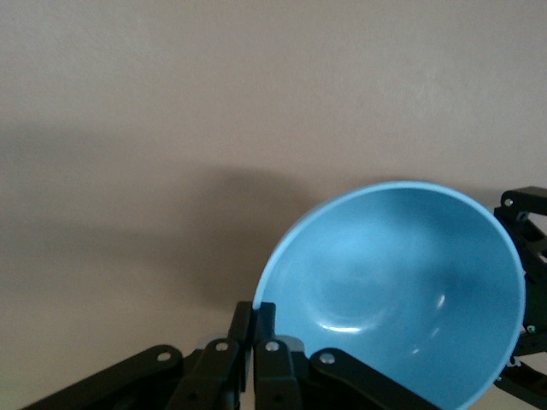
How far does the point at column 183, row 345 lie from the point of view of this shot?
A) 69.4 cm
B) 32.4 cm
B
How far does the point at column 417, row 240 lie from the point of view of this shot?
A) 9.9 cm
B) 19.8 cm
B
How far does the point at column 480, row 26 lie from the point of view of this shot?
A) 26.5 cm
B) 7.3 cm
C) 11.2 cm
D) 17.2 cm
A
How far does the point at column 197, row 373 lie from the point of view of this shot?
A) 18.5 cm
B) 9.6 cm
B
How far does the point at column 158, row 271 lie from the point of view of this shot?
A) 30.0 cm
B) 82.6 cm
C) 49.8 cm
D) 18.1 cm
A
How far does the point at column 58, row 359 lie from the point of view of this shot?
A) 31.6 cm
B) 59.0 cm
A
